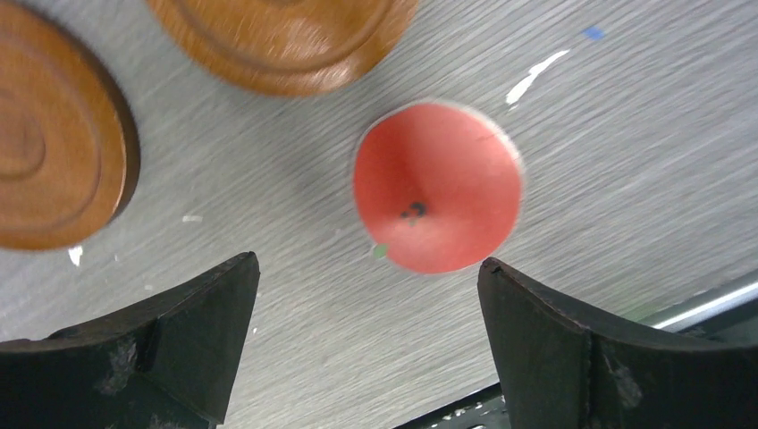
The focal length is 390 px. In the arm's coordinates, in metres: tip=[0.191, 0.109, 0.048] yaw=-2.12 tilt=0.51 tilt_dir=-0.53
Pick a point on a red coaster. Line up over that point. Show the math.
Red coaster: pixel (438, 167)
Going straight down, the gripper lands at: (368, 224)
Error right in the image ≈ 0.033 m
Error up in the image ≈ 0.029 m
Image right, in the arm's axes = (cos(yaw), sin(yaw)) = (cos(-2.12), sin(-2.12)) = (-0.522, -0.853)
Image up, in the arm's axes = (-sin(yaw), cos(yaw)) = (0.853, -0.522)
Move = error right × image right + error up × image up = 0.033 × (-0.522, -0.853) + 0.029 × (0.853, -0.522) = (0.008, -0.043) m
Target = tip + move = (0.191, 0.109) + (0.008, -0.043) = (0.199, 0.066) m
Distance to move = √(0.008² + (-0.043)²) = 0.044 m
Already lined up (within 0.02 m)? 0.044 ≥ 0.02, so no
